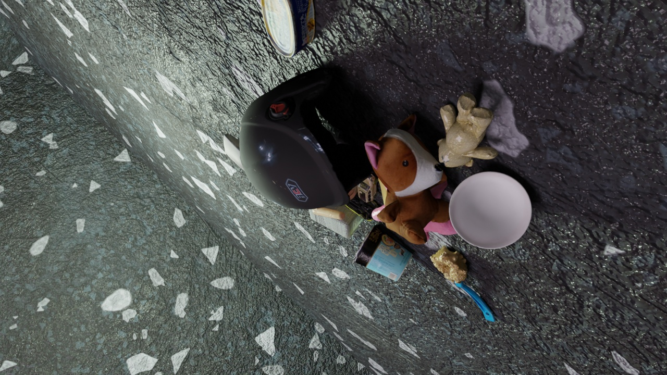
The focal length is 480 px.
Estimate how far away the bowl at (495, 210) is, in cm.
74.4
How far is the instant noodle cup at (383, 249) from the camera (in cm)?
117.7
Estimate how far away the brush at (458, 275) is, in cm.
106.3
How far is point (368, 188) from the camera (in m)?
1.01
